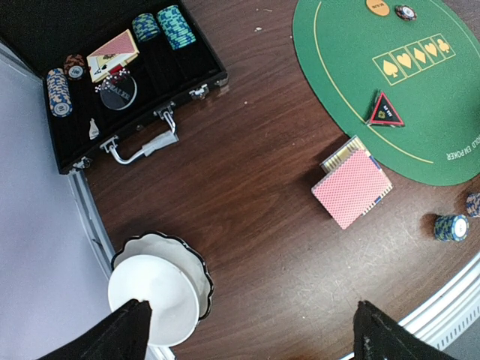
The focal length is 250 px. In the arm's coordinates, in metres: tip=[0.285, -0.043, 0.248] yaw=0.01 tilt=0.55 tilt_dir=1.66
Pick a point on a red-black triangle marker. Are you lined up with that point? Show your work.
Red-black triangle marker: at (385, 115)
Where the gripper would land: (257, 248)
Error right in the picture ~ 0.194 m
Error up in the picture ~ 0.188 m
Picture right, in the arm's axes = (cos(yaw), sin(yaw)) = (cos(0.01), sin(0.01)) = (1.000, 0.010)
Picture up, in the arm's axes = (-sin(yaw), cos(yaw)) = (-0.010, 1.000)
Move = error right * picture right + error up * picture up = 0.194 * (1.000, 0.010) + 0.188 * (-0.010, 1.000) = (0.192, 0.190) m
New position = tip + move = (0.285, -0.043) + (0.192, 0.190) = (0.477, 0.147) m
Distance to move = sqrt(0.192**2 + 0.190**2) = 0.270 m
Lined up (within 0.02 m)? 0.270 >= 0.02, so no
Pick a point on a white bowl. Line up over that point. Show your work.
White bowl: at (144, 277)
Where the gripper would land: (257, 248)
Error right in the picture ~ -0.130 m
Error up in the picture ~ -0.031 m
Picture right, in the arm's axes = (cos(yaw), sin(yaw)) = (cos(0.01), sin(0.01)) = (1.000, 0.010)
Picture up, in the arm's axes = (-sin(yaw), cos(yaw)) = (-0.010, 1.000)
Move = error right * picture right + error up * picture up = -0.130 * (1.000, 0.010) + (-0.031) * (-0.010, 1.000) = (-0.130, -0.032) m
New position = tip + move = (0.285, -0.043) + (-0.130, -0.032) = (0.155, -0.075) m
Distance to move = sqrt((-0.130)**2 + (-0.032)**2) = 0.134 m
Lined up already (within 0.02 m)? 0.134 >= 0.02, so no
